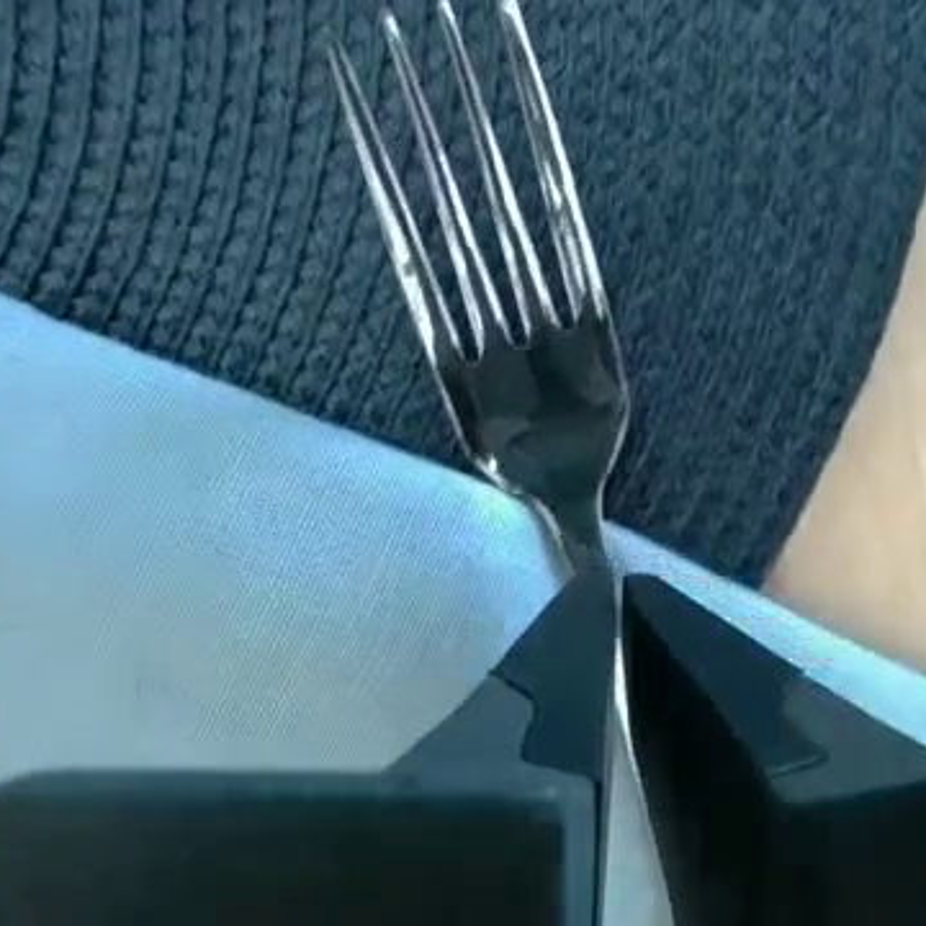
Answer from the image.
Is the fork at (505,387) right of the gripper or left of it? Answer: left
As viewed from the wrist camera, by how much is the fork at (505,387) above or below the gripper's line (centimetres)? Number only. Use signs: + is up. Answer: 3
